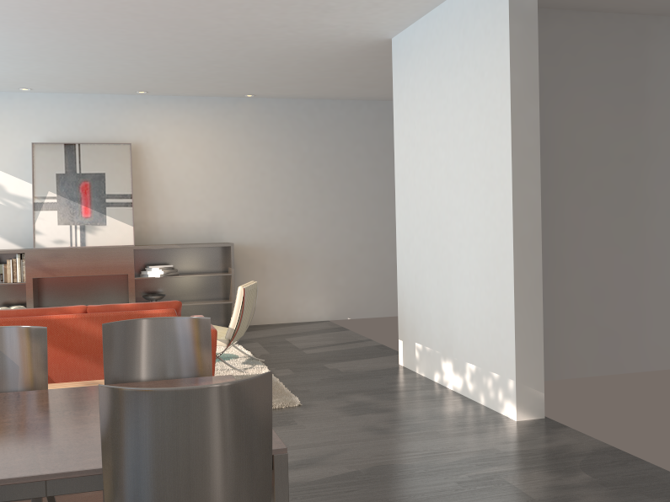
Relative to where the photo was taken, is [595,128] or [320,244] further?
[320,244]

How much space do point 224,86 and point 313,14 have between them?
3.35m

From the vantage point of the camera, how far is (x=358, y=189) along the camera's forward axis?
10756 mm

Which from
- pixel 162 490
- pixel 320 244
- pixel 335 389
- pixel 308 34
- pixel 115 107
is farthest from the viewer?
pixel 320 244

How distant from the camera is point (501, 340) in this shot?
5.28 metres

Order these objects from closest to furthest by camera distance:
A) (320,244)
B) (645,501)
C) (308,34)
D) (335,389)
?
(645,501) < (335,389) < (308,34) < (320,244)

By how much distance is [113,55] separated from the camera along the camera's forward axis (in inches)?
298

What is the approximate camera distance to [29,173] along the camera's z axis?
9550 mm

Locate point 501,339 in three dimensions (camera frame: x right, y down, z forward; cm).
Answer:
(117, 62, 528)

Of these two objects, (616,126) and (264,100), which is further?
(264,100)

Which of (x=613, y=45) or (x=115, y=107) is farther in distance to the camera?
(x=115, y=107)

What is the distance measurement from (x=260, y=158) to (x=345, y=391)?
16.3ft

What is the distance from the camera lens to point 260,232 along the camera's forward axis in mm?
10384

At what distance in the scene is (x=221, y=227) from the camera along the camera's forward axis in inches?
403

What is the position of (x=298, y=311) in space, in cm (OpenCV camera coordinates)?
(-51, 85, 1056)

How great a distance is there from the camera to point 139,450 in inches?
77.6

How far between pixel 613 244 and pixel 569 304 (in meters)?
0.67

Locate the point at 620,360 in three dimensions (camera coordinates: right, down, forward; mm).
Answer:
(2507, 957, 6549)

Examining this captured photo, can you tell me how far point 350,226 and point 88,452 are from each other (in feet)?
28.2

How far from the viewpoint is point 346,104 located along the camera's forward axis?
1068 centimetres

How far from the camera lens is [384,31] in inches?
271

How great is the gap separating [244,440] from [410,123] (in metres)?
5.09

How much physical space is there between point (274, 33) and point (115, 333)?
4252 millimetres
